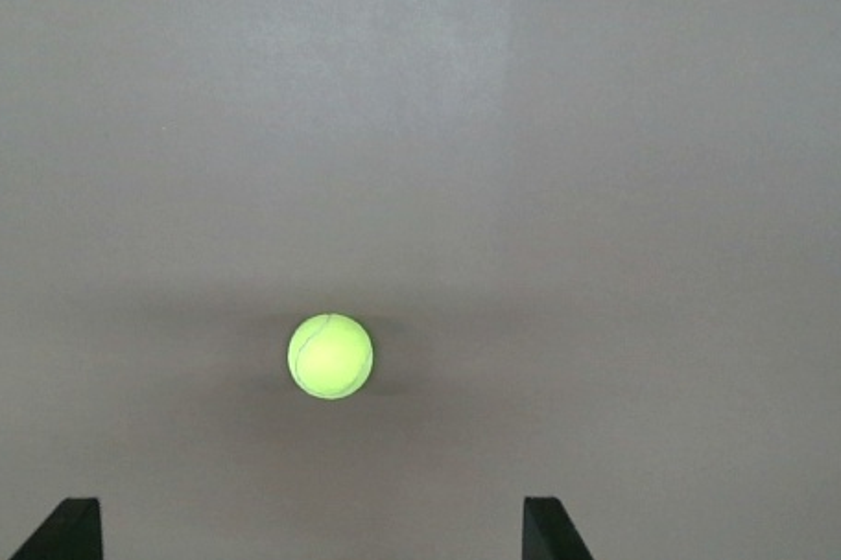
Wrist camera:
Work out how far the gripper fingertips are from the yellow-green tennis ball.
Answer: 372 mm
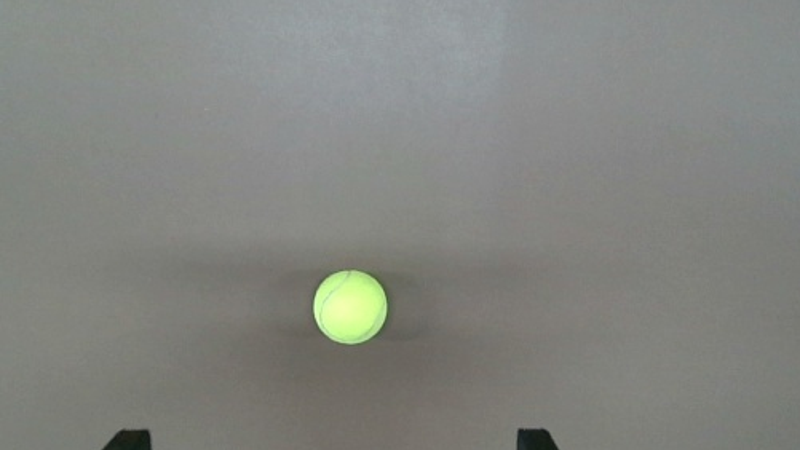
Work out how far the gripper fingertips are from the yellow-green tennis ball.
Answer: 369 mm
